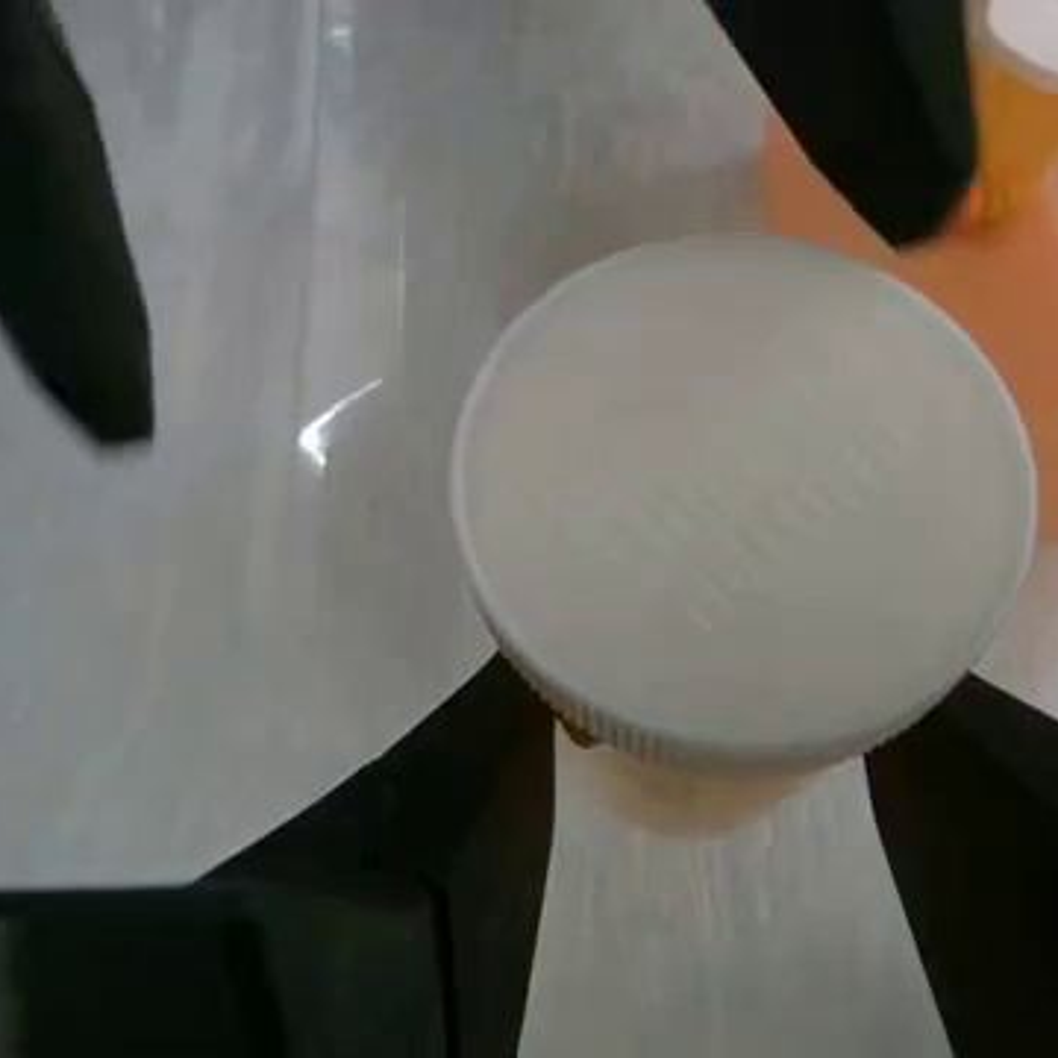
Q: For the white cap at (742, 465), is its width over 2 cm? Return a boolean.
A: True
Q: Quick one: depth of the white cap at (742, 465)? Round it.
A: Roughly 6 cm
